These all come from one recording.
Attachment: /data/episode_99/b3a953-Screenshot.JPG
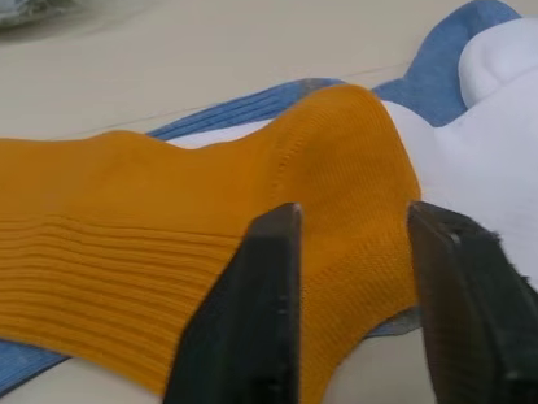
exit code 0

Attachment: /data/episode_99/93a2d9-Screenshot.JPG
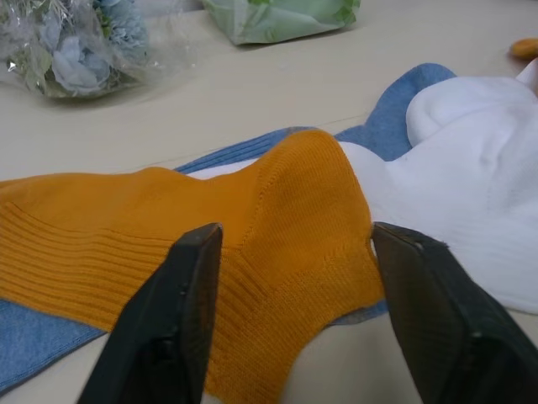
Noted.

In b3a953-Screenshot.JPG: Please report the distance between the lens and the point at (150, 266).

0.144 meters

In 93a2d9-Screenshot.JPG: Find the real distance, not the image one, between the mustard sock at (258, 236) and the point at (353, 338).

0.049 meters

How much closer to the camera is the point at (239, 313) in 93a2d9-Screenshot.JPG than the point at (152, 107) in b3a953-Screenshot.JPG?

0.123 meters

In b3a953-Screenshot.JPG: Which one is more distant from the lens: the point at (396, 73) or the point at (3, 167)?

The point at (396, 73)

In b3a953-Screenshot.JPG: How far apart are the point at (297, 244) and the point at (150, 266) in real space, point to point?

0.074 meters

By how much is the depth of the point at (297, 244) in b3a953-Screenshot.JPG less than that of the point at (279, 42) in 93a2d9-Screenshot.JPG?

0.278 meters

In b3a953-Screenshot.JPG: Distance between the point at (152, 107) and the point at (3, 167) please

0.069 meters

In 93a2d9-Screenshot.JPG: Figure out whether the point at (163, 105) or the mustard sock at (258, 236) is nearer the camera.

The mustard sock at (258, 236)

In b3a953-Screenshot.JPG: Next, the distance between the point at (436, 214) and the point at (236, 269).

0.037 meters

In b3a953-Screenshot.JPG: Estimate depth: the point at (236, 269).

0.073 meters

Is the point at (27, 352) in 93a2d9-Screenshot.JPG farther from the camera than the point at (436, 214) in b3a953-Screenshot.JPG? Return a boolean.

True

